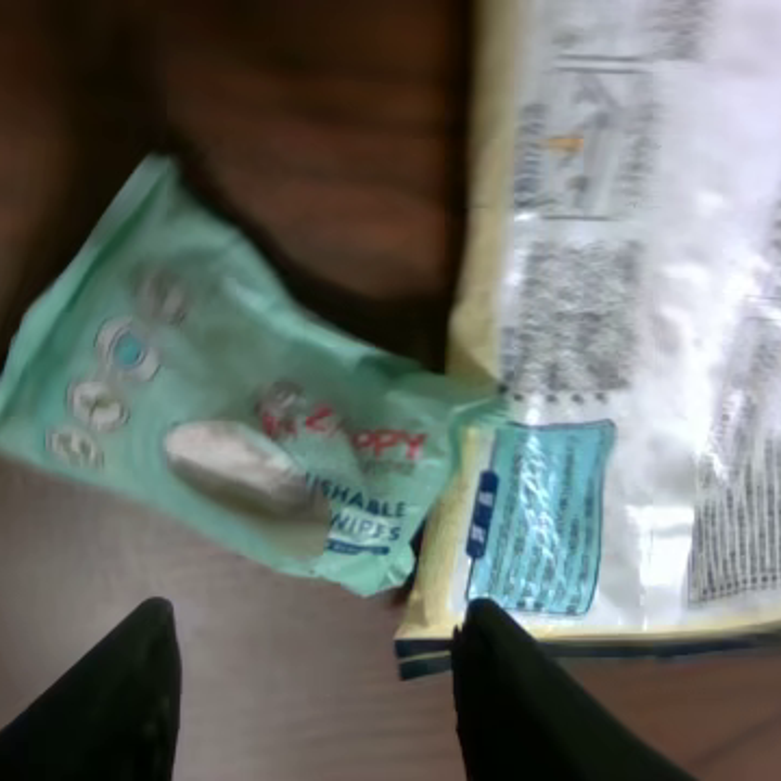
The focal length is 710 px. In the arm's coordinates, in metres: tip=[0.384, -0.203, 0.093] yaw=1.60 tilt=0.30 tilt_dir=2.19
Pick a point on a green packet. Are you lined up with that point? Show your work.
Green packet: pixel (183, 393)
Going straight down, the gripper lands at: (232, 462)
Offset right in the picture ~ -0.009 m
Offset up in the picture ~ 0.014 m
Picture right, in the arm's axes = (cos(yaw), sin(yaw)) = (cos(1.60), sin(1.60)) = (-0.029, 1.000)
Picture up, in the arm's axes = (-sin(yaw), cos(yaw)) = (-1.000, -0.029)
Move = offset right * picture right + offset up * picture up = -0.009 * (-0.029, 1.000) + 0.014 * (-1.000, -0.029) = (-0.014, -0.009) m
Goal = tip + move = (0.384, -0.203) + (-0.014, -0.009) = (0.370, -0.212) m
Length of the move = sqrt((-0.014)**2 + (-0.009)**2) = 0.017 m
Lined up (within 0.02 m)? 0.017 < 0.02, so yes
